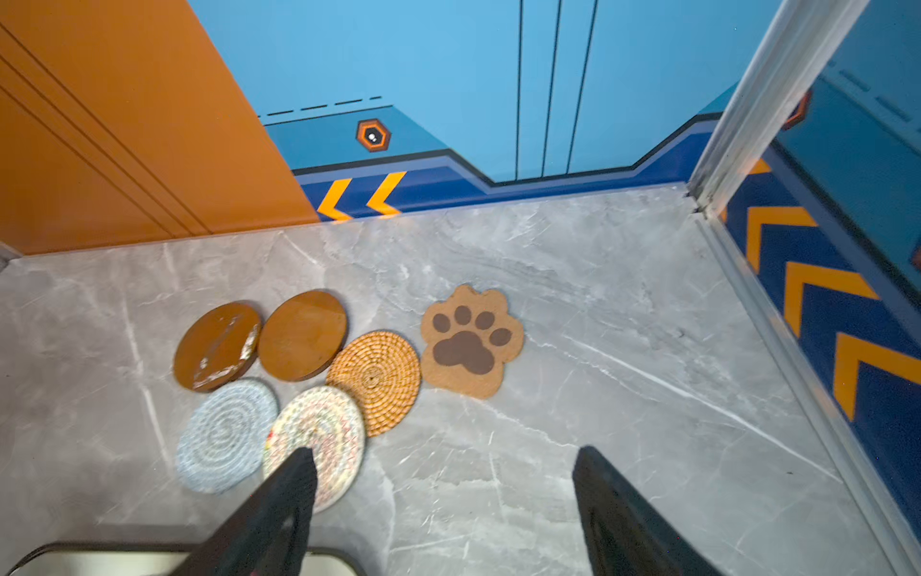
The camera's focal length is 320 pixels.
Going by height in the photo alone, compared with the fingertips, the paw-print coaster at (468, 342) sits higher.
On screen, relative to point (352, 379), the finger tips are lower.
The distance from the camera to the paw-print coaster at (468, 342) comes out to 36 cm.
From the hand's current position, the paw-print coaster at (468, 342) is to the right.
